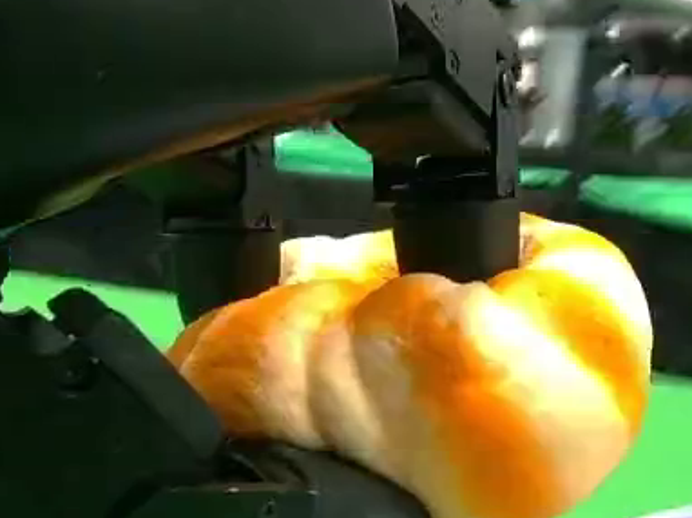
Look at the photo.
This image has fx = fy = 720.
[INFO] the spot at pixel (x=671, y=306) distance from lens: 0.70 m.
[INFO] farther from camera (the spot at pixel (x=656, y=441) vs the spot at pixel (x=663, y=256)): The spot at pixel (x=663, y=256).
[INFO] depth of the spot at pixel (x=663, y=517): 0.22 m.
